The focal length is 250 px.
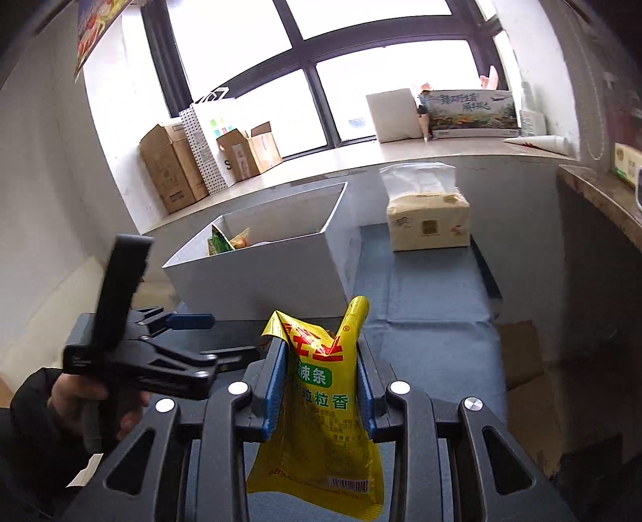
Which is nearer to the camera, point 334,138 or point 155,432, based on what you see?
point 155,432

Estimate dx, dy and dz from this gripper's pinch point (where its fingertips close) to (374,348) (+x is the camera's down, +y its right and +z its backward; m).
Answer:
(0.041, 0.062, -0.128)

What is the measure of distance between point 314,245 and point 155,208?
1.018 metres

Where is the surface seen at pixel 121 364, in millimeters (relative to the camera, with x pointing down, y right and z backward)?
(56, -127, -116)

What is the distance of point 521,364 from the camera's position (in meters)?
0.452

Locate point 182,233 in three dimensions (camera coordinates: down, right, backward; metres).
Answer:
(-0.154, -0.459, -0.748)

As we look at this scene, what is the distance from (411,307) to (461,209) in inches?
6.79

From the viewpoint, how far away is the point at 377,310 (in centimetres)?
30.4

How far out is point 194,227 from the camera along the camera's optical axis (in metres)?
0.712

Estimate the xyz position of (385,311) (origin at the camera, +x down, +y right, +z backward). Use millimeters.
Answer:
(42, 86, -297)

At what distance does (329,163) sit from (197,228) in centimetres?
45.2

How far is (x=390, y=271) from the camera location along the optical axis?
0.362m

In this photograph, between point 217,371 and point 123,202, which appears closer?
point 217,371

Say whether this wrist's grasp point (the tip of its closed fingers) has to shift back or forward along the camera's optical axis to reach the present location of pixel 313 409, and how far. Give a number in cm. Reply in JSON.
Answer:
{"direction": "back", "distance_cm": 3.7}

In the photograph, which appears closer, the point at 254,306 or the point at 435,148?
the point at 254,306

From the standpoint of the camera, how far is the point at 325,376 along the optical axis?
9.2 centimetres

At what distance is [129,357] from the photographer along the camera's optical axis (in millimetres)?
126

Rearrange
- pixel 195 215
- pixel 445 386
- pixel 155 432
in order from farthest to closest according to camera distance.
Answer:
pixel 195 215 > pixel 445 386 > pixel 155 432

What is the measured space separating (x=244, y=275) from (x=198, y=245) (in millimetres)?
196

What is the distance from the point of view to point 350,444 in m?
0.085

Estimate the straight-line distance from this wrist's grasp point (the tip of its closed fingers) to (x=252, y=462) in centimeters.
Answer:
16.1

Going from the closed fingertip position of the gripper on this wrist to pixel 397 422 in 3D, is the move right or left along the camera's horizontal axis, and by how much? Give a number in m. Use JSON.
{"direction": "right", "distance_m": 0.024}

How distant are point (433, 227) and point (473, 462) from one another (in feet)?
1.183

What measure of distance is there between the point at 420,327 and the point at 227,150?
0.941 m

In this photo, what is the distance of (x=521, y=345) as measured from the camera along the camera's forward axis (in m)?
0.493

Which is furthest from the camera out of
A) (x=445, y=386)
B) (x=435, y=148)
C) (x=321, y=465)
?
(x=435, y=148)

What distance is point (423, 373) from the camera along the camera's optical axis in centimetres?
21.2
